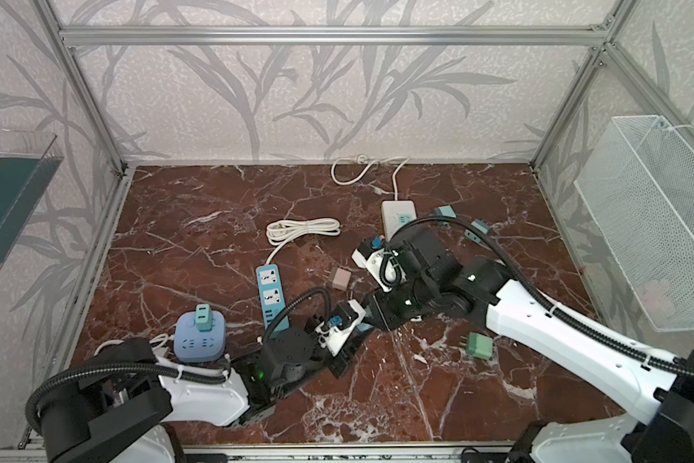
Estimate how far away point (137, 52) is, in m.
1.024
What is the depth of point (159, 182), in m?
1.212
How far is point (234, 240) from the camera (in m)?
1.086
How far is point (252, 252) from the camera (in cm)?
106.0
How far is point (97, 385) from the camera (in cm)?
48.0
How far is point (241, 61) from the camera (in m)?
1.051
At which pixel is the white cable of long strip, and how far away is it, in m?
(404, 160), 1.256 m
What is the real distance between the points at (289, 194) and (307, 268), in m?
0.246
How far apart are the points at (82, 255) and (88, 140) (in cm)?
29.7
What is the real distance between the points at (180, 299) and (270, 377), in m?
0.432
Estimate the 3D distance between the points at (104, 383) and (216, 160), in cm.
85.4
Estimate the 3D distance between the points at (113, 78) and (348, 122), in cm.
59.9
